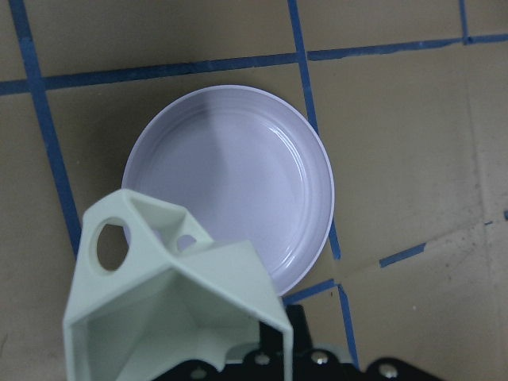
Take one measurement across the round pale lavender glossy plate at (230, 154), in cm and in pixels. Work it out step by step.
Physical size ≈ 19.1 cm
Edge pixels: (159, 113), (328, 229)
Size in pixels = √((328 - 159)² + (229 - 113)²) = 205 px
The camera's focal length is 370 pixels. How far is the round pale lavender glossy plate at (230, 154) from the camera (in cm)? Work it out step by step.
Distance from the camera = focal length × physical size / size in pixels = 370 × 19.1 / 205 = 34.5 cm
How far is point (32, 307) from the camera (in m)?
0.29
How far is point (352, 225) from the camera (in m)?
0.41
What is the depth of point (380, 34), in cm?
40.9
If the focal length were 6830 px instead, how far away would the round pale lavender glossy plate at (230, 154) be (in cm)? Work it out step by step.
Distance from the camera = focal length × physical size / size in pixels = 6830 × 19.1 / 205 = 636.4 cm
